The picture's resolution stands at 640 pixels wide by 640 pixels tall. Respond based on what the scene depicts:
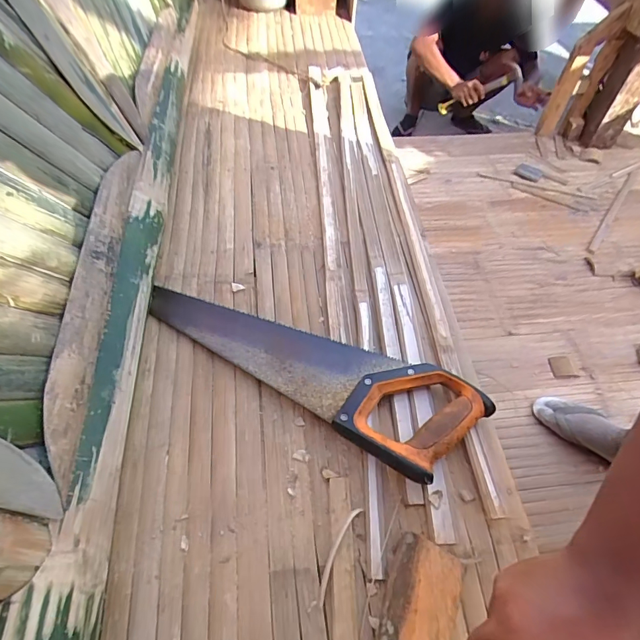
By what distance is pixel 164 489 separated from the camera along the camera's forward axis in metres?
0.471

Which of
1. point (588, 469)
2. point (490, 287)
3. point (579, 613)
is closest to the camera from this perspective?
point (579, 613)

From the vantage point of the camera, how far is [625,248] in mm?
1349

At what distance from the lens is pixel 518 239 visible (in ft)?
4.501

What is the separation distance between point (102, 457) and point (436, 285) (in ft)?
1.581

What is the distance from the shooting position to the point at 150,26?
30.42 inches

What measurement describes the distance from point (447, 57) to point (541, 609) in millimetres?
2186

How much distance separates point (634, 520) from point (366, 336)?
34.1cm

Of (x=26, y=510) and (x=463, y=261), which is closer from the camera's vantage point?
(x=26, y=510)

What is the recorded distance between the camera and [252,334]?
0.574 meters

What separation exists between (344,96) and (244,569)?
38.86 inches

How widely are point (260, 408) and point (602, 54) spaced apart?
172.7cm

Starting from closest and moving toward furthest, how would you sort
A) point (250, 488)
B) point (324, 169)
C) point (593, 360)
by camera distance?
point (250, 488), point (324, 169), point (593, 360)

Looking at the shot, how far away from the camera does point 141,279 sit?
54.4 cm

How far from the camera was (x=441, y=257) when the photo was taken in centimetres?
131.7

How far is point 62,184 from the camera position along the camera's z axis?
466 millimetres

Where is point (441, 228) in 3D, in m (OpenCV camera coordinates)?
(0.404, -0.304, 1.409)

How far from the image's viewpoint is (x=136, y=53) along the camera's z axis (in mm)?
706

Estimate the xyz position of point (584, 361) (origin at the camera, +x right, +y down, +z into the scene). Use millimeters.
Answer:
(696, 109, 1117)

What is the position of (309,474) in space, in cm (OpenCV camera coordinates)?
(-1.2, 17.5, 48.1)

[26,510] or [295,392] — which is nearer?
[26,510]

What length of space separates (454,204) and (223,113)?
0.880 metres

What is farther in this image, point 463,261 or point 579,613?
point 463,261
